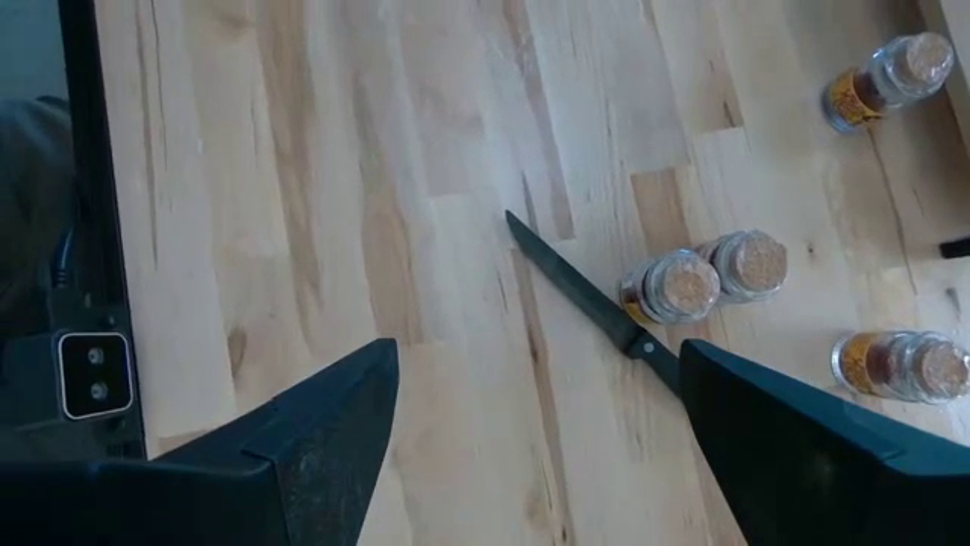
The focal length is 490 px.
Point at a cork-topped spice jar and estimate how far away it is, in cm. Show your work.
Position in the image: (746, 255)
Edges: (734, 234), (765, 298)
Apparent size = √((765 - 734)² + (298 - 234)²) = 71 px
Physical size ≈ 3.7 cm
Depth = focal length · physical size / apparent size = 490 · 3.7 / 71 = 25.5 cm
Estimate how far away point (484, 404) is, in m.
0.30
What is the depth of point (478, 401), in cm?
29.6
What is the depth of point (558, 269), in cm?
30.3
